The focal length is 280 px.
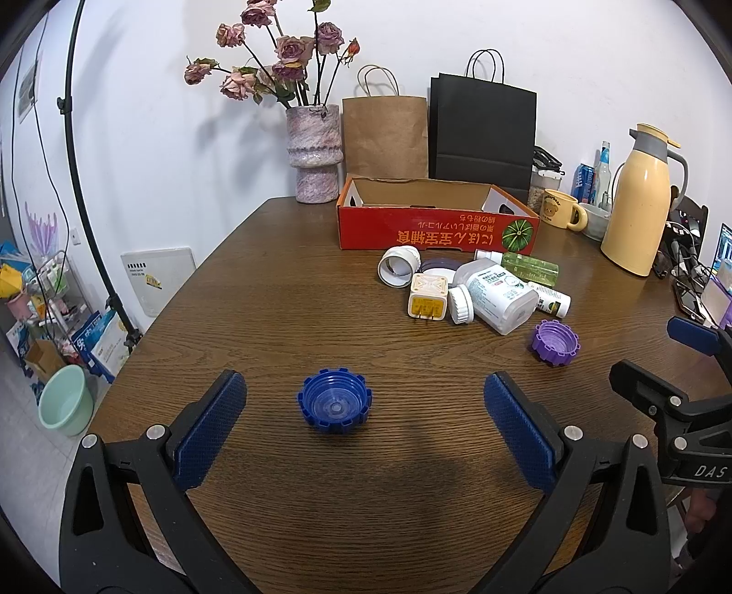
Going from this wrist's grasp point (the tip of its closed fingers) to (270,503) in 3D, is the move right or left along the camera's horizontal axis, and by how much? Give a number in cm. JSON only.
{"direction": "left", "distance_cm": 6.1}

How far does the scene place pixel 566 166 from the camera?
25.23 inches

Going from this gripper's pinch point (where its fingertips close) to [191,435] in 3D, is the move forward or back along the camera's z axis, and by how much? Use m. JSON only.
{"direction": "back", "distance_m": 0.069}

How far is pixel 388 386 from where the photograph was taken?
8.81 inches

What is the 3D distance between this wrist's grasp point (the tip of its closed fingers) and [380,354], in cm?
12.7

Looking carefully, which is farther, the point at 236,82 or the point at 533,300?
the point at 236,82

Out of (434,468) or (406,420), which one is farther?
(406,420)

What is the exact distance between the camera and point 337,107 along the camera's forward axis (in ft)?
1.787

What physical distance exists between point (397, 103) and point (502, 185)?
32.0cm

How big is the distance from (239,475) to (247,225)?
0.506 meters

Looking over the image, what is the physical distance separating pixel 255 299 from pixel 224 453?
0.197m

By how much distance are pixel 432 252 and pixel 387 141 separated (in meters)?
0.344

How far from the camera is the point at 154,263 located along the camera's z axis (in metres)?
0.858

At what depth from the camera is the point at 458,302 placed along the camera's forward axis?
0.868ft

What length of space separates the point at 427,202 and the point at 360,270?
31.5cm

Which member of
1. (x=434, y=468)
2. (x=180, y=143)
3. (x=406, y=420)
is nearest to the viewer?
(x=434, y=468)

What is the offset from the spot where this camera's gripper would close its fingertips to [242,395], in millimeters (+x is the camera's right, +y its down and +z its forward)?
(-50, 9, -28)

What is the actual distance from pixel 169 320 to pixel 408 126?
617 millimetres

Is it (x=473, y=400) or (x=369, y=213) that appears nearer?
(x=473, y=400)

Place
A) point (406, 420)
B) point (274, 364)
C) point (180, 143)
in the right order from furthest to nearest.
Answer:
point (180, 143), point (274, 364), point (406, 420)

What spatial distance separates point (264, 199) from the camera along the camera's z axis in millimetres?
747

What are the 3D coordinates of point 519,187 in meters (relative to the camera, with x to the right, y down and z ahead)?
(0.386, -0.253, 0.591)

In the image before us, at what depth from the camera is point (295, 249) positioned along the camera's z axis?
0.441m

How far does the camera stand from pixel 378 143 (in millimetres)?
606

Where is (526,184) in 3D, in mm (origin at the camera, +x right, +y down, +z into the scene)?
(405, -261, 583)

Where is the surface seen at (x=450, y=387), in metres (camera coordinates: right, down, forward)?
(0.073, 0.082, 0.219)

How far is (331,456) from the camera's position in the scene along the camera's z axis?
17.1cm
